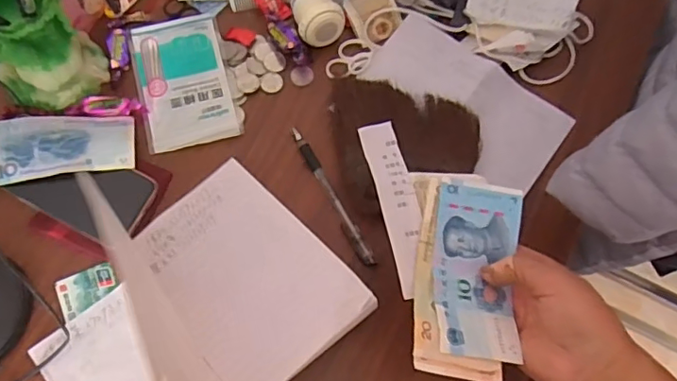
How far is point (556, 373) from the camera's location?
1.300 ft

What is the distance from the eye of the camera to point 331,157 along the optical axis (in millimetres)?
553

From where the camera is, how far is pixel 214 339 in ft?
1.458

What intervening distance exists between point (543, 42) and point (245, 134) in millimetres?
319

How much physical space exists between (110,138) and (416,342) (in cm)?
35.1

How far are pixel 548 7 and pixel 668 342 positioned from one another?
0.960 m

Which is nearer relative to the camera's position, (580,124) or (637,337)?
(580,124)

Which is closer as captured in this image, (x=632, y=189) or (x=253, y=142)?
(x=632, y=189)

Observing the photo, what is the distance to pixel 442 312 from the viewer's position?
411 millimetres

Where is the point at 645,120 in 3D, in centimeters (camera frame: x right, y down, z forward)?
(20.7, -4.7, 39.2)

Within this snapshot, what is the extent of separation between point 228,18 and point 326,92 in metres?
0.142

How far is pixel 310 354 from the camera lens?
1.434 ft

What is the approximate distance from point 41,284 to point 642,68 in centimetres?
63.7

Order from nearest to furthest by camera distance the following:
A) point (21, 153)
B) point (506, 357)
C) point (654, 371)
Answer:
point (654, 371)
point (506, 357)
point (21, 153)

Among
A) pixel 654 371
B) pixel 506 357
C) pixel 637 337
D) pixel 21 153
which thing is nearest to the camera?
pixel 654 371

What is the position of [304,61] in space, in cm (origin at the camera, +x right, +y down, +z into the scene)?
(-3.7, -13.5, 57.8)

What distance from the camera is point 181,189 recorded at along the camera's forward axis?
536 millimetres

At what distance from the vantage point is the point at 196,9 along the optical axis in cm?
61.0

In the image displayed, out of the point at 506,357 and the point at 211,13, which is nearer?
the point at 506,357

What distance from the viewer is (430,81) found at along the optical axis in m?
0.565

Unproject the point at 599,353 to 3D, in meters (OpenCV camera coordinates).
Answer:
(0.168, 0.106, 0.368)

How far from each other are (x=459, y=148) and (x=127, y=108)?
332 millimetres

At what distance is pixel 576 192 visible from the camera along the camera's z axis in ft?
1.465
